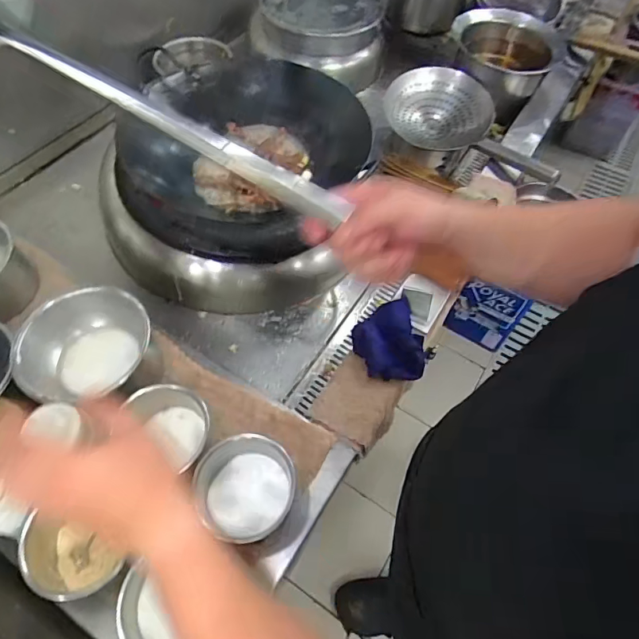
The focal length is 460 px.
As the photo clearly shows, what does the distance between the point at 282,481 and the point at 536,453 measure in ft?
1.034

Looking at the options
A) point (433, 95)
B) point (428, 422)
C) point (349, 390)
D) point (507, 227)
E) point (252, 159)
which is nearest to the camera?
point (252, 159)

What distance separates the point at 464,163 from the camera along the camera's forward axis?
1059 millimetres

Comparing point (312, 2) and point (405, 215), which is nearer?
point (405, 215)

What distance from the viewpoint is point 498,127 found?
3.721ft

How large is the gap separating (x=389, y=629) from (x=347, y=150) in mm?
1093

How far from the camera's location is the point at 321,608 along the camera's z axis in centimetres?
116.0

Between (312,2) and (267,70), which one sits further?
(312,2)

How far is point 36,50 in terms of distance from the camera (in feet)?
1.098

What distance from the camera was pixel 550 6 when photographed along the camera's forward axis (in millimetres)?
1271

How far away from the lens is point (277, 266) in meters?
0.818

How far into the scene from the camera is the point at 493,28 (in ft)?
3.692

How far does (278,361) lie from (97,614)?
430 millimetres

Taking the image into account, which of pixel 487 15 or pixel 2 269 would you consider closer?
pixel 2 269

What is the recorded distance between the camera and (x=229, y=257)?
793 millimetres

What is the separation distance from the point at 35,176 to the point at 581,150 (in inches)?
78.06

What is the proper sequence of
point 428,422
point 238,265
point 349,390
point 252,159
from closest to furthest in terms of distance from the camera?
point 252,159
point 349,390
point 238,265
point 428,422

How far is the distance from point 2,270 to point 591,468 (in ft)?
2.780

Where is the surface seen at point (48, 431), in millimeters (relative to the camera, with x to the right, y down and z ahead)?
(-291, 120, 493)

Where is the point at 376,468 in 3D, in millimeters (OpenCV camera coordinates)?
(169, 442, 1364)

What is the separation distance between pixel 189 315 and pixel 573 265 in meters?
0.628

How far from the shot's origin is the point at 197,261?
79.3 cm

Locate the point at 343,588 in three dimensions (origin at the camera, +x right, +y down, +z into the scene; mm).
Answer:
(61, 675, 1154)
